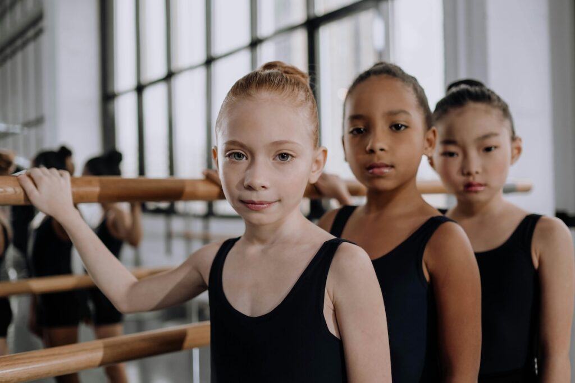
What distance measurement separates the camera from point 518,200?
5.71ft

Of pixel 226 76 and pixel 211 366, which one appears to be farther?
pixel 226 76

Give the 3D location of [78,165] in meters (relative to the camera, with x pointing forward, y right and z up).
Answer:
(6.33, -2.66, 0.34)

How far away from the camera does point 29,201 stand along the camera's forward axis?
74 cm

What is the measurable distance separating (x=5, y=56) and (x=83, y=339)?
7789 mm

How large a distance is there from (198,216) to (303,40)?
1955 millimetres

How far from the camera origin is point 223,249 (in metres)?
0.79

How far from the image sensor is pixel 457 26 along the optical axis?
5.85 feet

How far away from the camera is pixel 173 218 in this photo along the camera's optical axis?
5.16 meters

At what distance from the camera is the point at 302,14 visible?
3588mm

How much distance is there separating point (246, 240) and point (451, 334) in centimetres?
35

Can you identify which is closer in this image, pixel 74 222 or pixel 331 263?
pixel 331 263

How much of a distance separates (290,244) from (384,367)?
206 millimetres

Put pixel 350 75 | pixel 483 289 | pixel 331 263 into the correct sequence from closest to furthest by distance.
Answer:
pixel 331 263, pixel 483 289, pixel 350 75

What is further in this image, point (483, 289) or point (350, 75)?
point (350, 75)

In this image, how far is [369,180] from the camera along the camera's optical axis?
2.78 feet

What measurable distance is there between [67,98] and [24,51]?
2338mm

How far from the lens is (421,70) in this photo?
102 inches

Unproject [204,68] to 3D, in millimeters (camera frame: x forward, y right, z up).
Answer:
(4762, -793, 1182)

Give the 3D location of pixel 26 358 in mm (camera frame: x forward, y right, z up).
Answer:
(700, -367, -236)

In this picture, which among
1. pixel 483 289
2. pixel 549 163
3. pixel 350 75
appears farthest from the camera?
pixel 350 75

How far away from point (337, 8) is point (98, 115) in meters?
4.37

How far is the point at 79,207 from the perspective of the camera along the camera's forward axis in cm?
341
